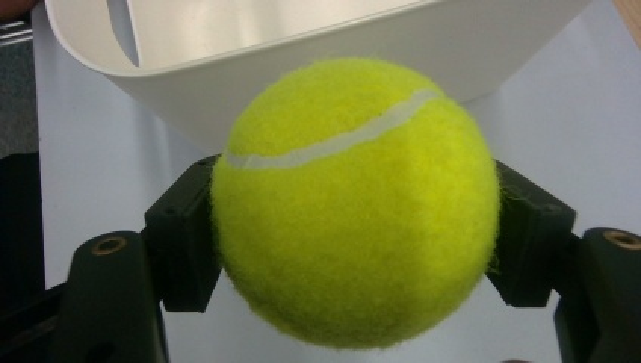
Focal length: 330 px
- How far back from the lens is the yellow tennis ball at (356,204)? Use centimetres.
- Maybe 6.2 centimetres.
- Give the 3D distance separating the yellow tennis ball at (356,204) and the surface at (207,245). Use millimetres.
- About 41 millimetres.
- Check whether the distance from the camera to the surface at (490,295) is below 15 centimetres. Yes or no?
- No.
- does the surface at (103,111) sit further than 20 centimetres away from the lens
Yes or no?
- Yes.
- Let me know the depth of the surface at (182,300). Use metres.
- Approximately 0.076 metres.
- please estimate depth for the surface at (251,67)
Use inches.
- Roughly 4.6 inches.
